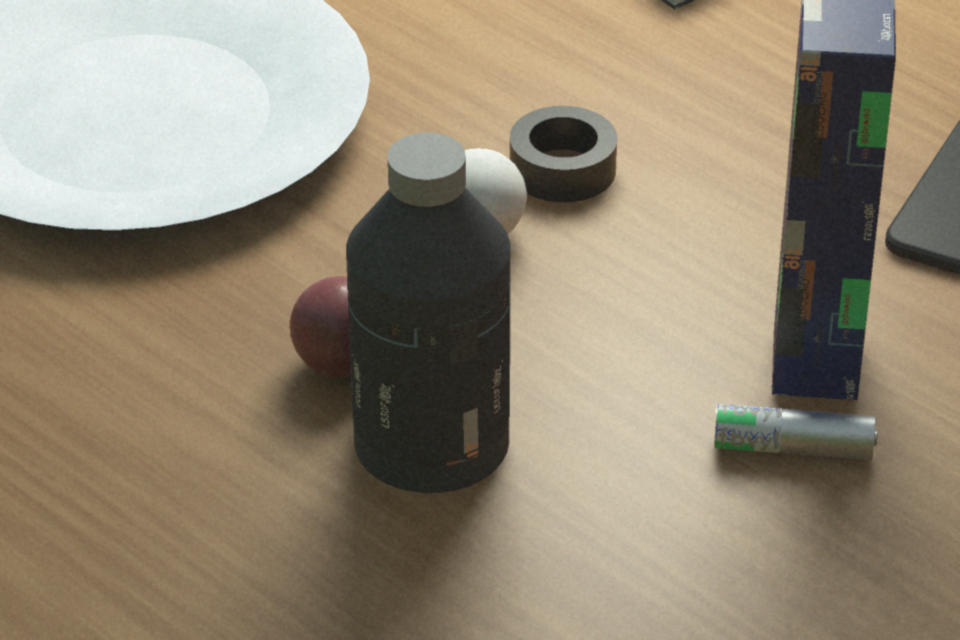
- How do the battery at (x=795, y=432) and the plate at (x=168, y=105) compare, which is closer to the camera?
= battery
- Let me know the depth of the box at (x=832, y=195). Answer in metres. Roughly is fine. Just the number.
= 1.1
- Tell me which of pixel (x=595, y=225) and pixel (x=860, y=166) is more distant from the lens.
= pixel (x=595, y=225)
